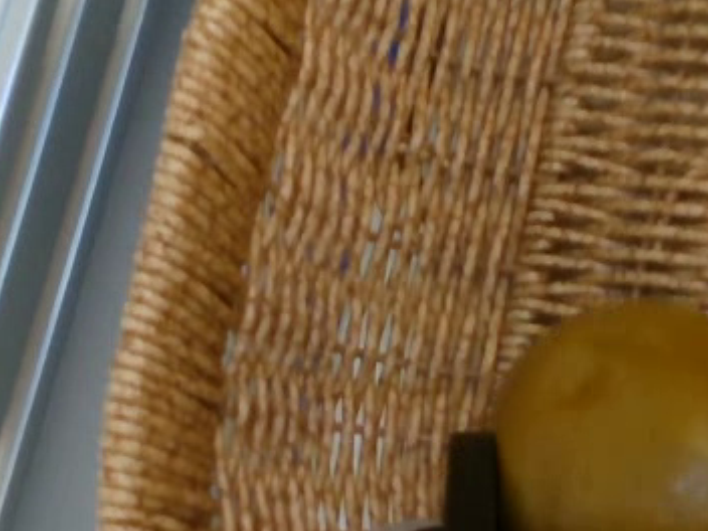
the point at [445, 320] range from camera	0.244 meters
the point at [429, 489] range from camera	0.240 meters
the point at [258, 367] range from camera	0.222 meters
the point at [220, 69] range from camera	0.209 meters
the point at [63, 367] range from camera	0.363 meters
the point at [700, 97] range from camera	0.241 meters
